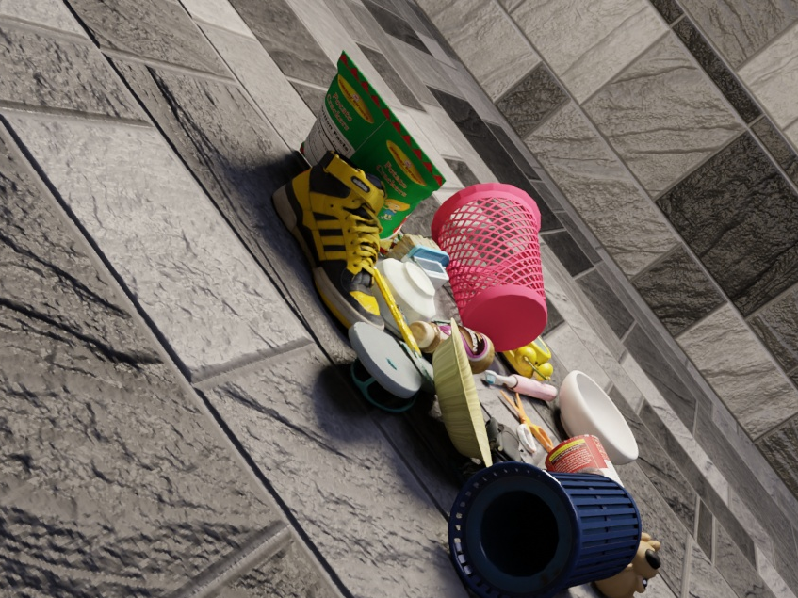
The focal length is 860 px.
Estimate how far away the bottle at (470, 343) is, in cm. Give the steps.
Edges: (409, 325), (494, 359)
Physical size across the line of sight ≈ 12.0 cm
Size in the image = √((494 - 409)² + (359 - 325)²) = 92 px
Depth = focal length × physical size / size in the image = 860 × 12.0 / 92 = 112.2 cm
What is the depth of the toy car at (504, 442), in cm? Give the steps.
Edges: (493, 416), (501, 461)
Physical size across the line of sight ≈ 5.8 cm
Size in the image = √((501 - 493)² + (461 - 416)²) = 46 px
Depth = focal length × physical size / size in the image = 860 × 5.8 / 46 = 108.4 cm
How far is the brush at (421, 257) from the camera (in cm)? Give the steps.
Edges: (392, 243), (448, 279)
Physical size across the line of sight ≈ 9.9 cm
Size in the image = √((448 - 392)² + (279 - 243)²) = 67 px
Depth = focal length × physical size / size in the image = 860 × 9.9 / 67 = 127.1 cm
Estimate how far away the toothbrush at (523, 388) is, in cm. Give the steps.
Edges: (480, 374), (557, 395)
Physical size across the line of sight ≈ 12.2 cm
Size in the image = √((557 - 480)² + (395 - 374)²) = 80 px
Depth = focal length × physical size / size in the image = 860 × 12.2 / 80 = 131.2 cm
